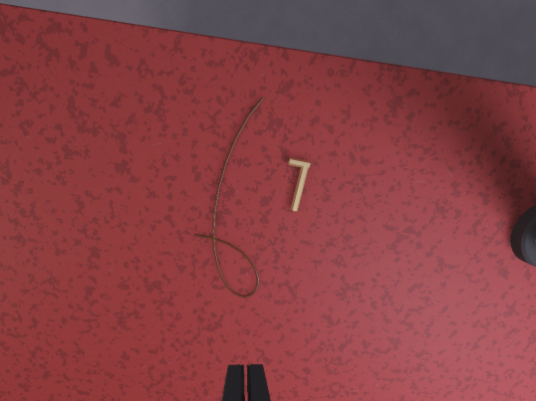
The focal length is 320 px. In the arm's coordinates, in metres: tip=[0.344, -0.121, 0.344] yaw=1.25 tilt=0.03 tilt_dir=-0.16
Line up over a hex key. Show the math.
Hex key: at (300, 181)
Where the gripper would land: (241, 212)
Offset right in the image ≈ 0.074 m
Offset up in the image ≈ 0.039 m
Image right, in the arm's axes = (cos(yaw), sin(yaw)) = (cos(1.25), sin(1.25)) = (0.315, 0.949)
Image up, in the arm's axes = (-sin(yaw), cos(yaw)) = (-0.949, 0.315)
Move = offset right × image right + offset up × image up = 0.074 × (0.315, 0.949) + 0.039 × (-0.949, 0.315) = (-0.014, 0.083) m
Target = tip + move = (0.344, -0.121) + (-0.014, 0.083) = (0.330, -0.038) m
Length of the move = √((-0.014)² + 0.083²) = 0.084 m
Lined up before the move (within 0.02 m)? 0.084 ≥ 0.02, so no
